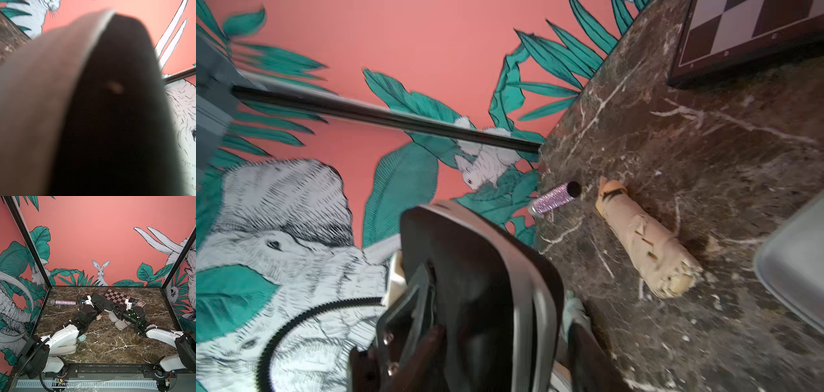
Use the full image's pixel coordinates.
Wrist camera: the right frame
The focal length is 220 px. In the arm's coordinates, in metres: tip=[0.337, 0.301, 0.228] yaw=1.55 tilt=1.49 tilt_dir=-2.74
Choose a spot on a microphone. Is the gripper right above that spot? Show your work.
Microphone: pixel (556, 199)
Going straight down, the gripper lands at: (508, 327)
Offset right in the picture ≈ -0.261 m (measured in the arm's xy plane; from this camera angle, the point appears right of the landing spot)
Offset up in the picture ≈ 0.307 m
Picture right, in the arm's axes = (cos(yaw), sin(yaw)) = (cos(1.55), sin(1.55)) = (0.021, 1.000)
Picture up, in the arm's axes = (-sin(yaw), cos(yaw)) = (-1.000, 0.021)
Move = offset right × picture right + offset up × picture up = -0.261 × (0.021, 1.000) + 0.307 × (-1.000, 0.021) = (-0.312, -0.255) m
New position = tip + move = (0.337, 0.301) + (-0.312, -0.255) = (0.025, 0.046) m
Length of the move = √((-0.312)² + (-0.255)²) = 0.403 m
Lined up (within 0.02 m)? 0.403 ≥ 0.02, so no
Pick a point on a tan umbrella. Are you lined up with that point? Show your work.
Tan umbrella: pixel (644, 240)
Going straight down, the gripper lands at: (508, 327)
Offset right in the picture ≈ -0.076 m (measured in the arm's xy plane; from this camera angle, the point appears right of the landing spot)
Offset up in the picture ≈ 0.103 m
Picture right, in the arm's axes = (cos(yaw), sin(yaw)) = (cos(1.55), sin(1.55)) = (0.021, 1.000)
Picture up, in the arm's axes = (-sin(yaw), cos(yaw)) = (-1.000, 0.021)
Move = offset right × picture right + offset up × picture up = -0.076 × (0.021, 1.000) + 0.103 × (-1.000, 0.021) = (-0.105, -0.074) m
New position = tip + move = (0.337, 0.301) + (-0.105, -0.074) = (0.232, 0.227) m
Length of the move = √((-0.105)² + (-0.074)²) = 0.128 m
Lined up (within 0.02 m)? 0.128 ≥ 0.02, so no
